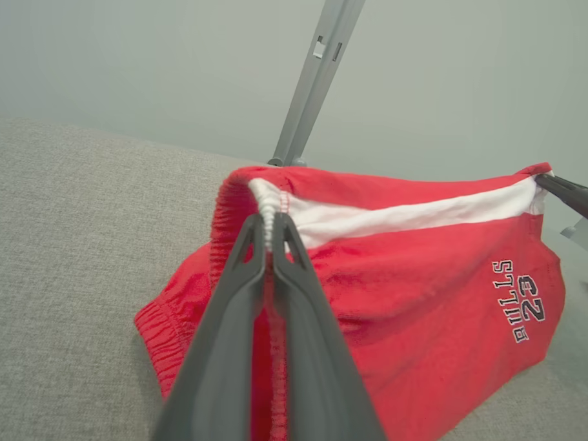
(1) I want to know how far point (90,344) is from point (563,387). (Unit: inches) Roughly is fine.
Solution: 13 in
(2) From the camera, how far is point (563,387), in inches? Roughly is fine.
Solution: 10 in
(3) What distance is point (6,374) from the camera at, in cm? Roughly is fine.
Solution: 12 cm
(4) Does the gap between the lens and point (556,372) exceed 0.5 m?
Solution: Nope
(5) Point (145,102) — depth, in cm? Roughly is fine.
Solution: 55 cm
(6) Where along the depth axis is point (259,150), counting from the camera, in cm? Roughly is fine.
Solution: 66 cm
